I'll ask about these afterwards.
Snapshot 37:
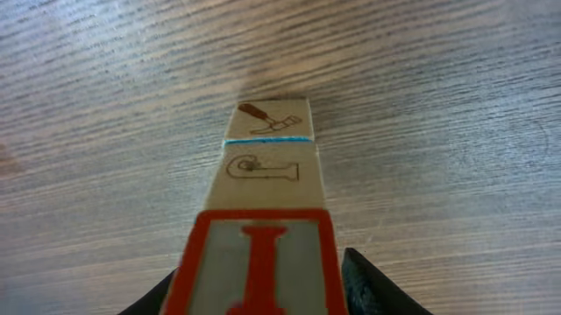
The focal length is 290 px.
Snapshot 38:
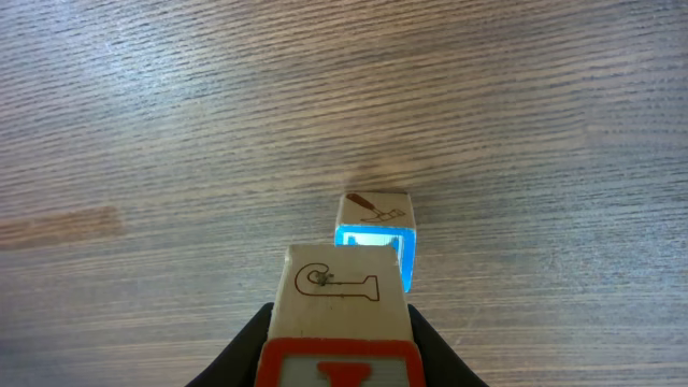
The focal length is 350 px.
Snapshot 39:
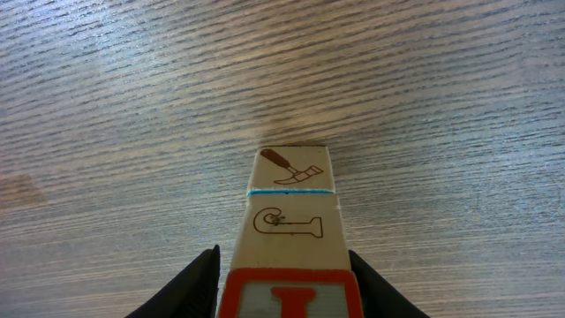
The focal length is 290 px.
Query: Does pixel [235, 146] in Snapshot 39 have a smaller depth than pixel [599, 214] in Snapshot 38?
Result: yes
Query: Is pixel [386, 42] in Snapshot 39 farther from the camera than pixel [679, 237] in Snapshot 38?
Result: no
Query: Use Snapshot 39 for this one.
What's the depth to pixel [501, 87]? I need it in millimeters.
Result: 102
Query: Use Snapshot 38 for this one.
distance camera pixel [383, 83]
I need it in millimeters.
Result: 134
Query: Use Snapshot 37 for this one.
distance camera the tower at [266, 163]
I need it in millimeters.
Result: 82
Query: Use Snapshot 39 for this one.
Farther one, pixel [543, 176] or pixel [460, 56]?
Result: pixel [543, 176]
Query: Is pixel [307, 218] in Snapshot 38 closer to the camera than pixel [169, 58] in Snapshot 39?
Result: no
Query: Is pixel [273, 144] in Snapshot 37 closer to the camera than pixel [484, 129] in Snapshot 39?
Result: yes
